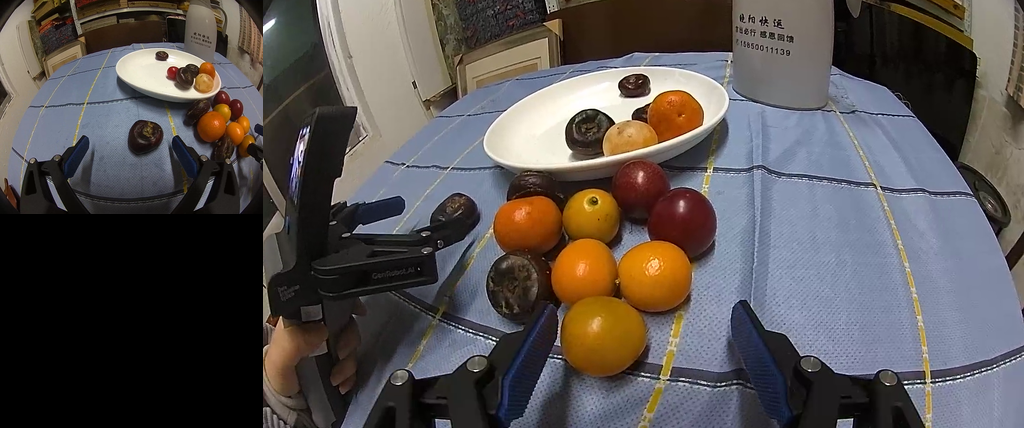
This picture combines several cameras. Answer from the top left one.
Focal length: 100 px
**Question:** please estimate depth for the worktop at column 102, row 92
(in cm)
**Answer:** 21.9 cm.

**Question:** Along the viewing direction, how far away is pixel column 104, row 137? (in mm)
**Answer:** 145 mm.

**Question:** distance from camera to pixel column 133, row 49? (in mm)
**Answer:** 403 mm.

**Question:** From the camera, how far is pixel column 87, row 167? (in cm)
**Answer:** 11.5 cm.

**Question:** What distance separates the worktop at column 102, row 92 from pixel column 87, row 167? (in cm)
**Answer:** 15.7 cm.

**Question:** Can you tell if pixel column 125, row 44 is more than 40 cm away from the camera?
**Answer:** Yes.

